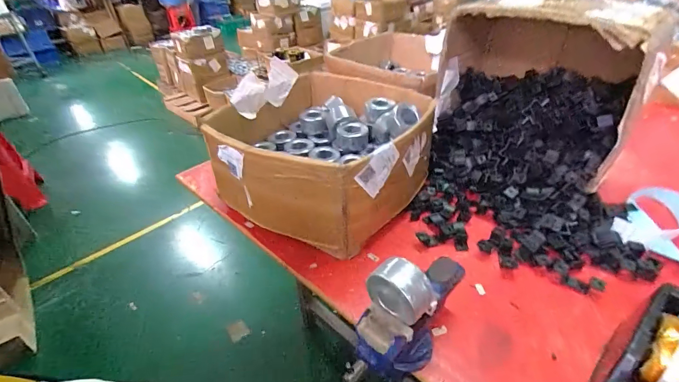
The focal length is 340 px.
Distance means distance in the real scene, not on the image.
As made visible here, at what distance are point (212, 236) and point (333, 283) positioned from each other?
4.637 feet

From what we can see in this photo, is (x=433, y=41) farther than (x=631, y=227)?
Yes

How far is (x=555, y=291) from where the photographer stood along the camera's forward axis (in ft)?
1.617

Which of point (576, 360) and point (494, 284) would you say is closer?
point (576, 360)

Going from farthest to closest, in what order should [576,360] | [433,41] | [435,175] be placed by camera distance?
[433,41] > [435,175] > [576,360]

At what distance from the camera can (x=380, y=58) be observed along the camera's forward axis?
1111 millimetres

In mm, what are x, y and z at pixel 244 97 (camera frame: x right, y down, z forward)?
(-188, -185, 678)

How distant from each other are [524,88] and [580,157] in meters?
0.204

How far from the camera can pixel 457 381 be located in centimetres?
40.1

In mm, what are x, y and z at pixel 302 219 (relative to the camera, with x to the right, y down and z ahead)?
(-58, 44, 542)

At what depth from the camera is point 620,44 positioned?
51.1 cm

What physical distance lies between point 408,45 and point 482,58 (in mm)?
419

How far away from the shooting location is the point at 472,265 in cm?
54.1

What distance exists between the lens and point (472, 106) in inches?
29.40

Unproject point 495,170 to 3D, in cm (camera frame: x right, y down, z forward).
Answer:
(30.0, -3.9, 66.2)

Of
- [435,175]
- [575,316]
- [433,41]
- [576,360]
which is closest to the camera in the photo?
[576,360]

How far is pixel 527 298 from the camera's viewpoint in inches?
19.04

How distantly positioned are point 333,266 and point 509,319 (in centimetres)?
25.8

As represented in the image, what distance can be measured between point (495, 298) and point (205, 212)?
5.361 feet

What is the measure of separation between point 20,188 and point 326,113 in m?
2.178

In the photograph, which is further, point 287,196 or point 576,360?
point 287,196

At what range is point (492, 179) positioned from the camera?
65.6 cm

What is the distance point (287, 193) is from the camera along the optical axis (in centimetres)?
52.9
